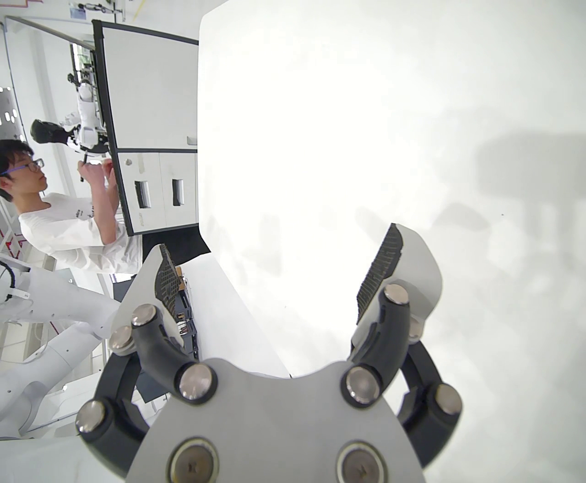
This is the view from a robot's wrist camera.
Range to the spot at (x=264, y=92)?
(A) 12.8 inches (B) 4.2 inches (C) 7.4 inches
A
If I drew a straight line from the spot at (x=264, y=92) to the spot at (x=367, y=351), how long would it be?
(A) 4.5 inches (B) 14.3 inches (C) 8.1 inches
B
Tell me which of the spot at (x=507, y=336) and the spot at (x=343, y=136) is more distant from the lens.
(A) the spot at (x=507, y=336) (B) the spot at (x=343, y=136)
B
